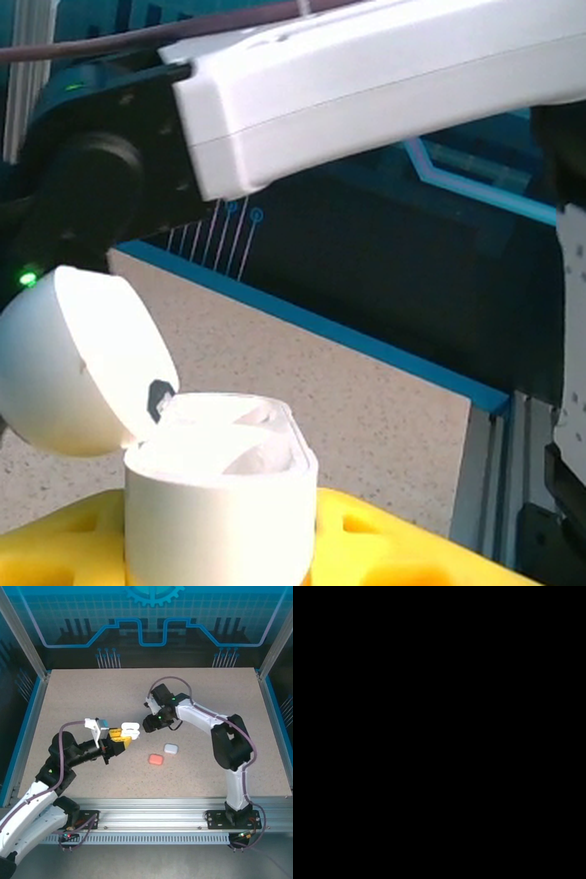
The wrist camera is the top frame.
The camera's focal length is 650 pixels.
(1) is the camera less than 100 millimetres away from the open white charging case near <218, 563>
Yes or no?
Solution: Yes
(2) What's the extra depth of pixel <452, 318> beyond pixel <585, 388> (mm)? Just the number.
Solution: 398
(3) How far into the scene is pixel <420, 98>, counting from the camera (mm)? Just the number.
Solution: 256
(4) Measure how far pixel <31, 493> and the open white charging case near <218, 563> are from each other. (Unit: mm) Just the number.
Solution: 448
(5) What depth does the camera see pixel <232, 505> at (mm)? Just the number.
Solution: 61
(6) the camera and pixel <208, 273> more than 400 millimetres apart? Yes or no?
Solution: Yes
